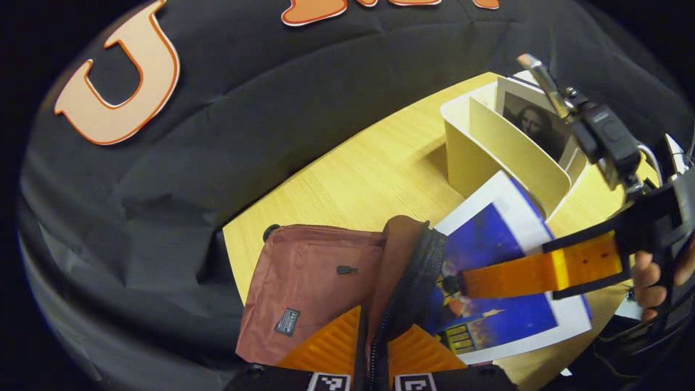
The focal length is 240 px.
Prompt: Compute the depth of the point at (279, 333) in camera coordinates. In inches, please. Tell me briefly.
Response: It's roughly 11.6 inches from the lens.

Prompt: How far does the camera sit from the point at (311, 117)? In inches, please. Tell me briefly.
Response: 20.0 inches.

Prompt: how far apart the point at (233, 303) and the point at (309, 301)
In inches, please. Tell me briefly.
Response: They're about 12.7 inches apart.

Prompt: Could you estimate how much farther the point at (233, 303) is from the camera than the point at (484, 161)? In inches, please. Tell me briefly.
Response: Depth difference is 7.7 inches.

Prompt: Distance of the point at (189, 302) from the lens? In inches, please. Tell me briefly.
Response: That's 17.1 inches.

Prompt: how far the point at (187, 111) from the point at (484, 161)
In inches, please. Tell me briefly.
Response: My estimate is 20.7 inches.

